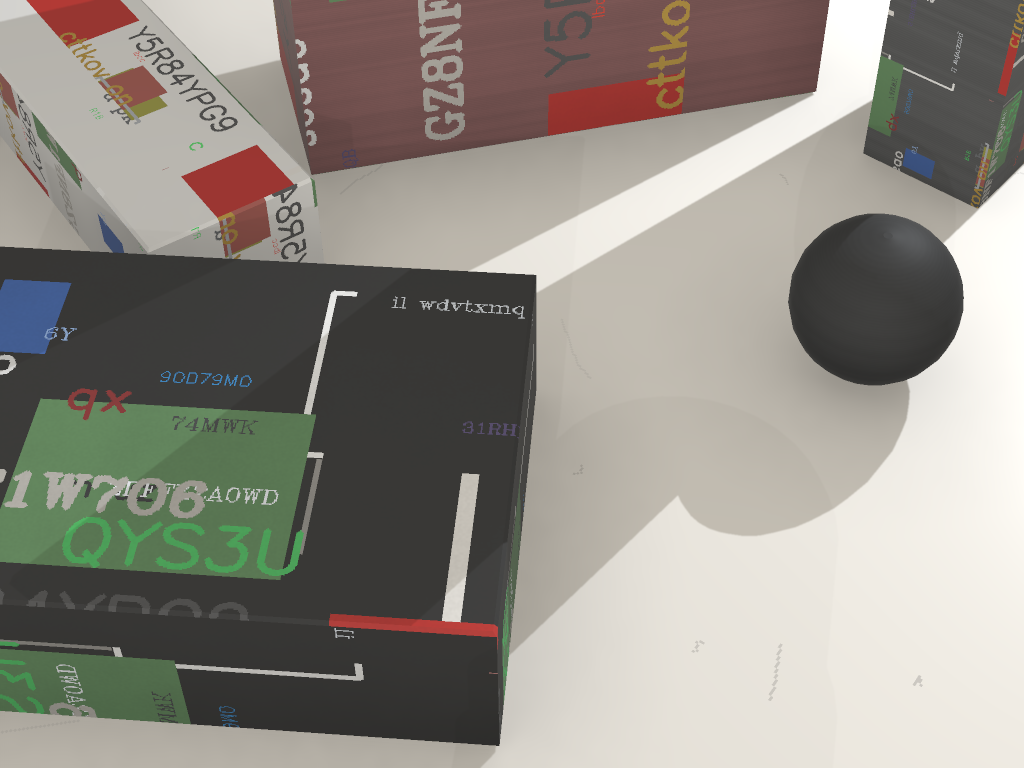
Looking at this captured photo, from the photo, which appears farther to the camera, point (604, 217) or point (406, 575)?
point (604, 217)

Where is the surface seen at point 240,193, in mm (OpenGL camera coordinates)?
(-69, 48, -443)

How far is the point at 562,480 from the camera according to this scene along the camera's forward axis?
42.4 centimetres

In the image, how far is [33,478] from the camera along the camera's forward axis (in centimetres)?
37.1

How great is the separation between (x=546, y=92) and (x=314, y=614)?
20.8cm

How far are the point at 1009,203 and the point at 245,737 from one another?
262mm

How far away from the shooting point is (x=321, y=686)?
1.186ft

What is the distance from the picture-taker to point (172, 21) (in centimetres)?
55.5

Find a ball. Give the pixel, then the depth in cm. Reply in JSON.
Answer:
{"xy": [876, 299], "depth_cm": 41.4}

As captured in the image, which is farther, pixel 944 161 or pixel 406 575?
pixel 944 161

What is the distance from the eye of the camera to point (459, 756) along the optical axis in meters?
0.37

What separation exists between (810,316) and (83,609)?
0.19 m

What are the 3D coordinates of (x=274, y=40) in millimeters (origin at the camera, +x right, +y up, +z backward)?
(-75, 108, -548)

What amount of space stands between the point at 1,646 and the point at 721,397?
0.608 feet

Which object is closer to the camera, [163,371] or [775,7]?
[163,371]

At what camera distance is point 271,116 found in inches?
20.53

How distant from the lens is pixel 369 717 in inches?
14.51

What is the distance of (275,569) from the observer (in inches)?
13.93
